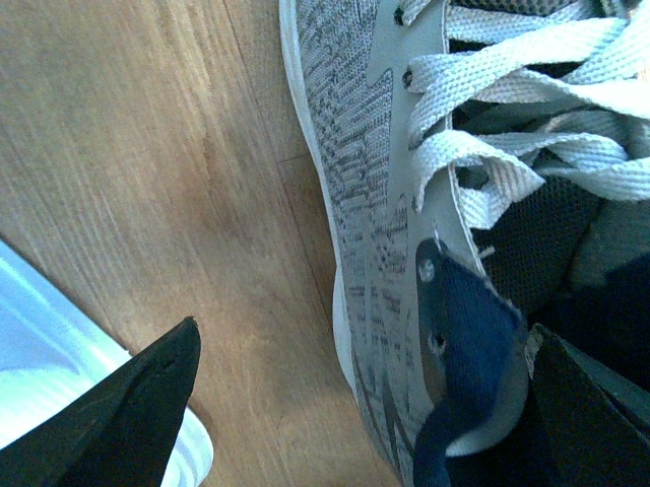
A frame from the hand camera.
What depth does the camera see point (115, 420) at? Answer in centimeters.
Answer:
roughly 6.8 cm
how far apart point (475, 191) and point (641, 151)
Answer in centimeters.
Answer:
roughly 3.0 cm
Kindly provide the distance between point (234, 113) and point (115, 420). Answer in centimeters.
Answer:
roughly 12.7 cm
